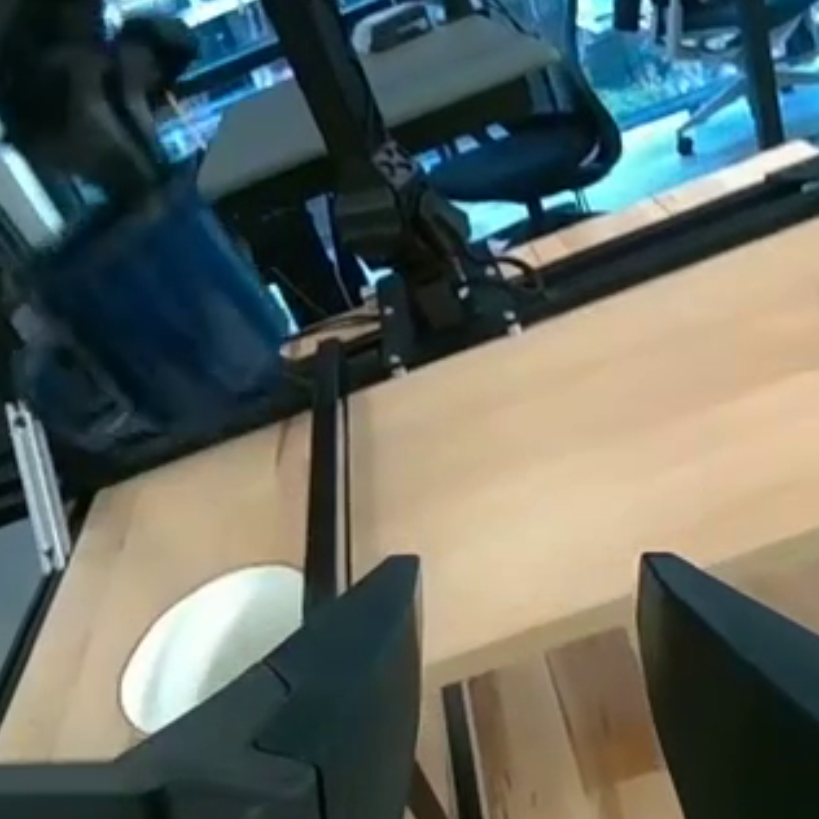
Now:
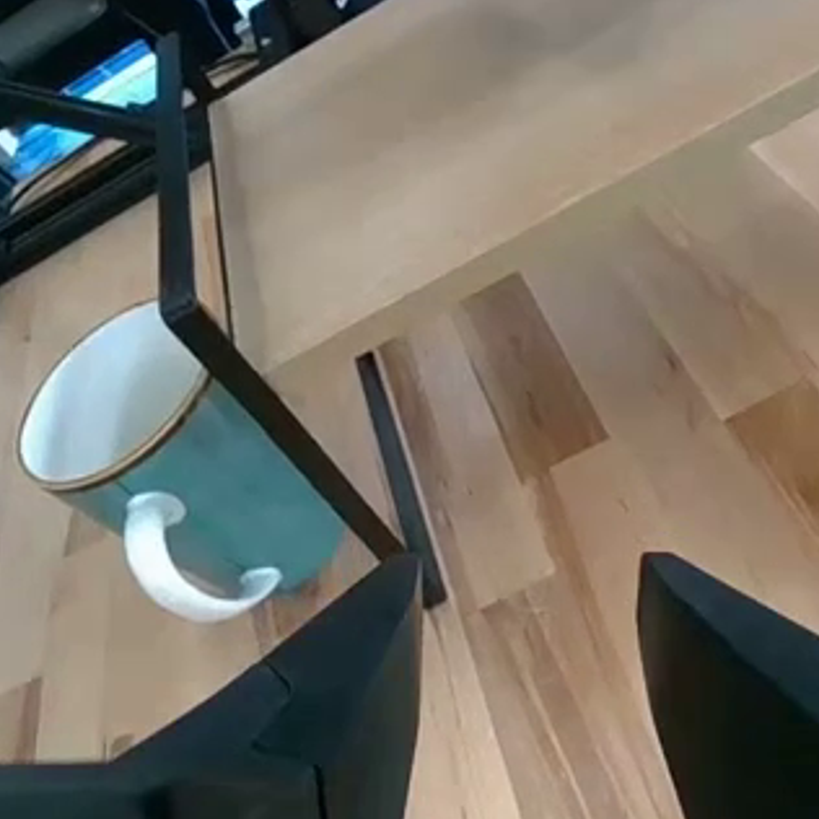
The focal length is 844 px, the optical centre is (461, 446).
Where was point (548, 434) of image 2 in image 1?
[617, 744]
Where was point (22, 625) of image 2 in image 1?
out of view
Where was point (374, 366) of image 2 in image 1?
hidden
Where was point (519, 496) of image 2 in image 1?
[581, 807]
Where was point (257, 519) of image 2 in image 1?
hidden
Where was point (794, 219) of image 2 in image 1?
out of view
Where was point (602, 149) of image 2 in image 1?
[711, 524]
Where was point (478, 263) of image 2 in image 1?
[589, 611]
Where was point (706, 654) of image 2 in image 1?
on the gripper
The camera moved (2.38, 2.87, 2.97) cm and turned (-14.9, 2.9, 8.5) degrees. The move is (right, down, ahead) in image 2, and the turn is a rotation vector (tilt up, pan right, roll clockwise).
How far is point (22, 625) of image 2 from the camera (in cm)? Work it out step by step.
In image 1: out of view, so can't triangulate
Estimated depth ≈ 45.3 cm
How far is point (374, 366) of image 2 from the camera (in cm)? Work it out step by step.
In image 1: hidden, so can't triangulate
Estimated depth ≈ 45.9 cm
